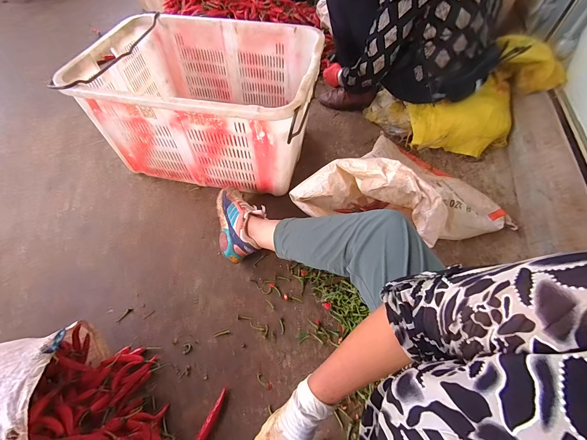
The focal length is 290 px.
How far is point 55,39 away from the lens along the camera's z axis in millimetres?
1530

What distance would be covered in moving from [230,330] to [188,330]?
0.108 m

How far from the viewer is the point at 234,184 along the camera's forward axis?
957 mm

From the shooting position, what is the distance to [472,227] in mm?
843

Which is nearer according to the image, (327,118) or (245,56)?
(245,56)

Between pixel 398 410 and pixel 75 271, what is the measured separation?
0.913 m

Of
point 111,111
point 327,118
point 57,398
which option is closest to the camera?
point 57,398

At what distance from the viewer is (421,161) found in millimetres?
1060

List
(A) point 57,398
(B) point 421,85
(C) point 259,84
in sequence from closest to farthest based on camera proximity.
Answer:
1. (A) point 57,398
2. (B) point 421,85
3. (C) point 259,84

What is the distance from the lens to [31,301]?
0.767m

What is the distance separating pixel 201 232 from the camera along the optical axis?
2.927 feet

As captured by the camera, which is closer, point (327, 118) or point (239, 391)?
point (239, 391)

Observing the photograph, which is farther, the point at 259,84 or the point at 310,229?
the point at 259,84

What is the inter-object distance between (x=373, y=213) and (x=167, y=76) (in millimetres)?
994

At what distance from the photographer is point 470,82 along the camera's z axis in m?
0.939

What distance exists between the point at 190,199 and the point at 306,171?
1.372ft

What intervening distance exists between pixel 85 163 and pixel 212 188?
19.55 inches

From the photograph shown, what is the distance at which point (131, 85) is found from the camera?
3.236 feet

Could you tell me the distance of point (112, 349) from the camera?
0.688 meters

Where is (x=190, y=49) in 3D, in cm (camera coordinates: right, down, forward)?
(-37.2, -61.2, 103.4)

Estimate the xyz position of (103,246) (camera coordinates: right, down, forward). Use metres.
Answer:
(-0.573, 0.082, 0.858)

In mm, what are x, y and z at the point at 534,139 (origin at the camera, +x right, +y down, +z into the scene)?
(825, -276, 1010)

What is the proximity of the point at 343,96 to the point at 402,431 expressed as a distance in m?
1.198
